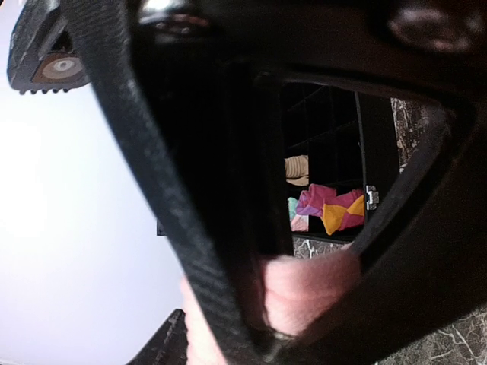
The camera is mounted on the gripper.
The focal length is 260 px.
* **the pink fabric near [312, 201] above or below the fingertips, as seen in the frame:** above
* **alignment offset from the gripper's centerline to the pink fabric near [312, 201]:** right: 111 mm, down: 96 mm
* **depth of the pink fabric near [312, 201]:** 389 mm
